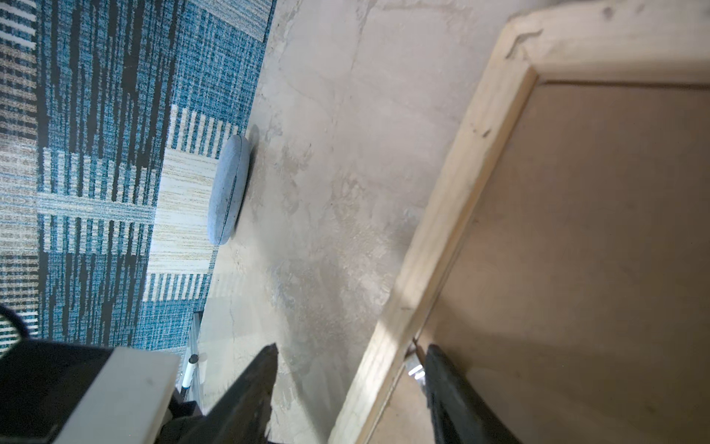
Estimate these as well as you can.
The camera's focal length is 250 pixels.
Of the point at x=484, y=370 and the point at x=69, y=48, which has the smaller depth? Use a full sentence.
Of the two, the point at x=484, y=370 and the point at x=69, y=48, the one nearest the camera is the point at x=484, y=370.
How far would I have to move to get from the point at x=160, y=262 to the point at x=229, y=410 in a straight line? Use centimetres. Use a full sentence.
Measured point to point, the point at x=160, y=262 and the point at x=229, y=410 are 57.9cm apart.
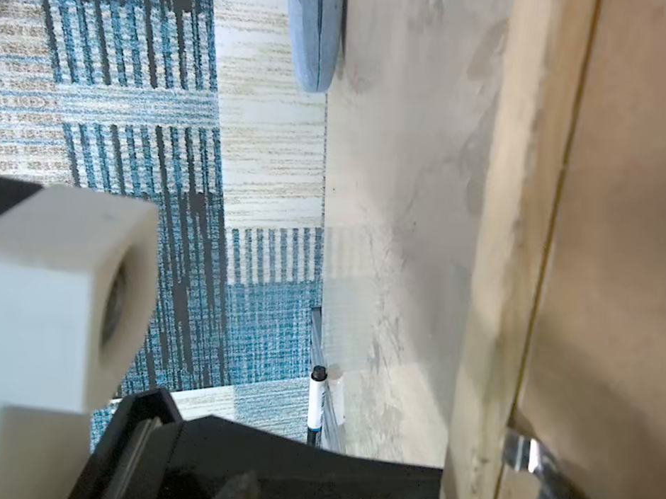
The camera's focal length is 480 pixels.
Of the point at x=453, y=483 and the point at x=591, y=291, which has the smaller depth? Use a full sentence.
Of the two, the point at x=453, y=483 and the point at x=591, y=291, the one nearest the camera is the point at x=591, y=291.
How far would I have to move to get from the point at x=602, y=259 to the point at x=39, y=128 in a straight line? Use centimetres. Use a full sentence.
Measured point to point, the point at x=602, y=259 and the point at x=39, y=128 are 54.4cm apart.
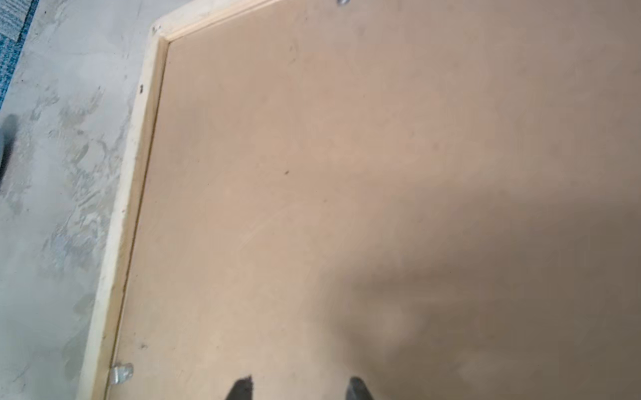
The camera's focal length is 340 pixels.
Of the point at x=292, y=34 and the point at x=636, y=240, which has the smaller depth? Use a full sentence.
Of the two, the point at x=292, y=34 and the point at x=636, y=240, the one nearest the camera is the point at x=636, y=240.
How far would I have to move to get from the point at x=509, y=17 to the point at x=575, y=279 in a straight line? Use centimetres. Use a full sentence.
Measured point to point, the point at x=509, y=17 and the point at x=575, y=279 are 9.0cm apart.
